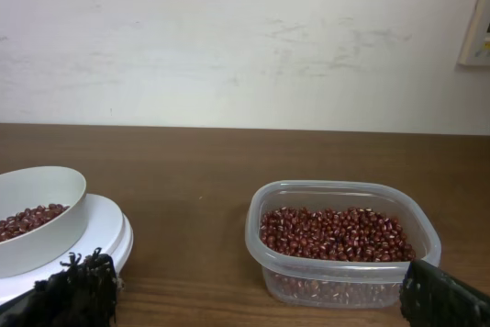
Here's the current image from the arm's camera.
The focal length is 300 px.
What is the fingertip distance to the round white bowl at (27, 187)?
about 331 millimetres

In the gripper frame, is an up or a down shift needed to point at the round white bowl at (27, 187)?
down

